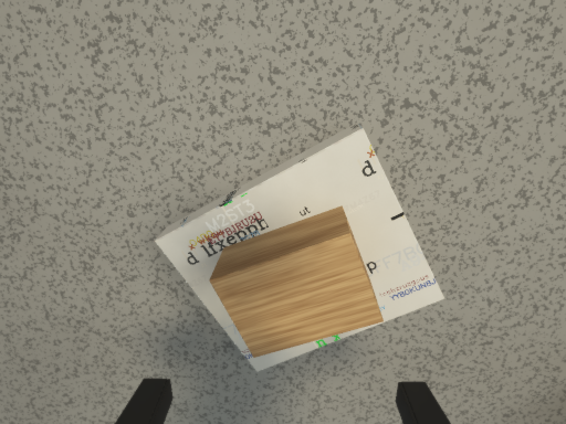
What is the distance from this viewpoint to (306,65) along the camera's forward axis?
17.1 cm

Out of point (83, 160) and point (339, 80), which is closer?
point (339, 80)

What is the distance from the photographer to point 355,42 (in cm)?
16.6

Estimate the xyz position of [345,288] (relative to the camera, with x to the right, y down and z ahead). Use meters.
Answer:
(0.029, 0.036, 0.157)

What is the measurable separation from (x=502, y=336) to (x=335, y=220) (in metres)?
0.161

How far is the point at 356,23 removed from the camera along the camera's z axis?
0.163 meters

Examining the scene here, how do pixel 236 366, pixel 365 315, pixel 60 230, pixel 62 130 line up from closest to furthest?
pixel 365 315, pixel 62 130, pixel 60 230, pixel 236 366

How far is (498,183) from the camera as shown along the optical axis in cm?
18.9

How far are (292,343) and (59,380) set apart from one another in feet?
0.715

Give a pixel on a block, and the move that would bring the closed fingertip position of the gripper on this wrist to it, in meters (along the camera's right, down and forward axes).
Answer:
(296, 284), offset (0.006, -0.029, 0.039)

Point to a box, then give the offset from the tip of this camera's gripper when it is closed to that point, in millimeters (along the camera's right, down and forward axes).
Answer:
[294,200], offset (6, -69, 59)

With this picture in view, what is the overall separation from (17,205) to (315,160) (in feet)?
0.618

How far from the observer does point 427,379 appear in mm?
248

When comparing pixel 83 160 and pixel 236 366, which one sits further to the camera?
pixel 236 366

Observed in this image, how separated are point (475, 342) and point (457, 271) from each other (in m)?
0.062

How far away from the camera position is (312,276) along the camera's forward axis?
0.511 feet

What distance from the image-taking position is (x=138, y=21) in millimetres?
168

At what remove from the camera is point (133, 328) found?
244mm

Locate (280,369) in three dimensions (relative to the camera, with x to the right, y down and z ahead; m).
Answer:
(-0.002, 0.117, 0.252)
